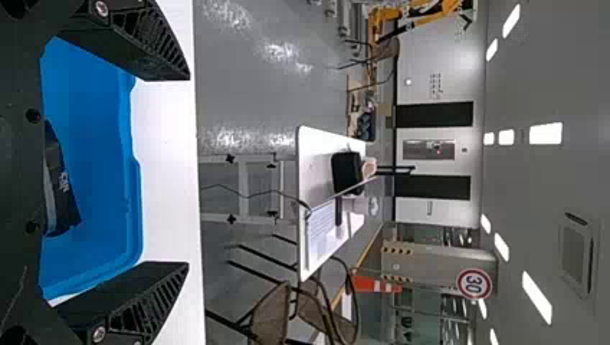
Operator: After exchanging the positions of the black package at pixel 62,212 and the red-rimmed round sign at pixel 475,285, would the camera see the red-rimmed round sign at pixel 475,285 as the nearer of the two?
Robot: Yes.
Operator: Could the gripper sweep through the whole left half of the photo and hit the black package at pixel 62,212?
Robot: Yes.
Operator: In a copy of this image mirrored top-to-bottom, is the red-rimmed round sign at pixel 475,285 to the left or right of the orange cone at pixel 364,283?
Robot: Right.
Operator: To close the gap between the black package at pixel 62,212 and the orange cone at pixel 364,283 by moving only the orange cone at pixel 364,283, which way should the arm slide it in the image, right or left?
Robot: Left.
